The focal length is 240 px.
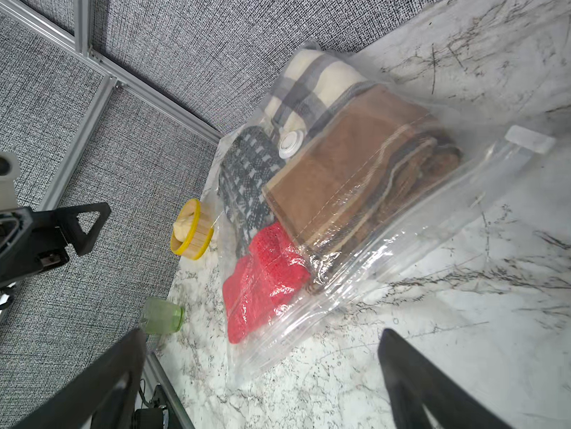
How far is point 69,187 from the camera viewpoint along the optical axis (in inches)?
25.59

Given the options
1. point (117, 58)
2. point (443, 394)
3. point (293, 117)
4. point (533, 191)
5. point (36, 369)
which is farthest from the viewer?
point (117, 58)

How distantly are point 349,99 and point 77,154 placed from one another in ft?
2.514

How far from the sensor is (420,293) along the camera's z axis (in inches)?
10.31

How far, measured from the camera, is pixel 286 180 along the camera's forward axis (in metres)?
0.378

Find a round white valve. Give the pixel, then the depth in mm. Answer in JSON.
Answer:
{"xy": [290, 143], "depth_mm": 418}

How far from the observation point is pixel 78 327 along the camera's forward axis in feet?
2.104

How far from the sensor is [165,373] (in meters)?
0.596

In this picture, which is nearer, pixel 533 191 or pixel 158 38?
pixel 533 191

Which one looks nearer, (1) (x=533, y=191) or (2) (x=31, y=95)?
(1) (x=533, y=191)

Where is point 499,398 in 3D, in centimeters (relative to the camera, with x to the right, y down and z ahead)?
(16.4, 13.2, 20.2)

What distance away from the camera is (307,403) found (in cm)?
30.7

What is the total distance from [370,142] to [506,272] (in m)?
0.170

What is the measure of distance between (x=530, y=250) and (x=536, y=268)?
14 mm

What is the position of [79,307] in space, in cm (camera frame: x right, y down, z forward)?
(-59.7, 25.2, 64.6)

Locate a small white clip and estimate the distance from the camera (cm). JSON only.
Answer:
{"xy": [529, 138], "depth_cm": 24.0}

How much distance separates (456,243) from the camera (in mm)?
255

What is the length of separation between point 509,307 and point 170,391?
627mm

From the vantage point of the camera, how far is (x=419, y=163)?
260 millimetres
